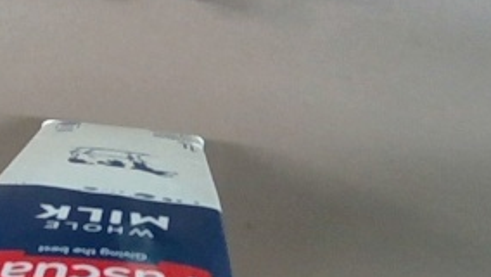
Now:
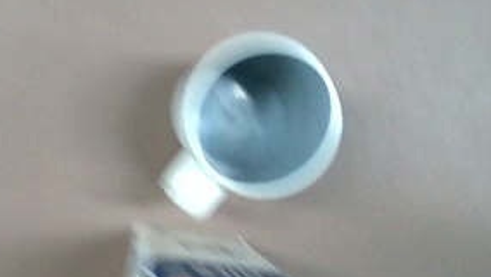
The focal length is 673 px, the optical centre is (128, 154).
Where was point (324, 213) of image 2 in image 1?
[350, 2]
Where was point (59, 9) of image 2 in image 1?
out of view
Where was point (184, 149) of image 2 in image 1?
out of view
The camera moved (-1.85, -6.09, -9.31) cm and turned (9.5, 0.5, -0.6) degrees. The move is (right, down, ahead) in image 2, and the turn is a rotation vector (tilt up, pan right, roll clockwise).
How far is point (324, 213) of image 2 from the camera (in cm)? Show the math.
Same point in image 1: (350, 2)
Lens distortion: small
With the camera's turn undone = (350, 2) rotated by (-9.5, -0.5, 0.6) degrees = (340, 119)
Disparity in y = 119 - 213 = -94 px
Pixels from centre = 119 - 154 = -35 px
Depth = (focal length * move down - pixels from centre * move ahead) / disparity = (673 * (-6.09) - (-35) * (-9.31)) / (-94) = (-4098.57 - 325.85) / (-94) = -4424.42 / (-94) = 47.1 cm
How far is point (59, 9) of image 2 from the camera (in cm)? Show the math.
Same point in image 1: out of view, so can't triangulate
Depth: about 44.7 cm
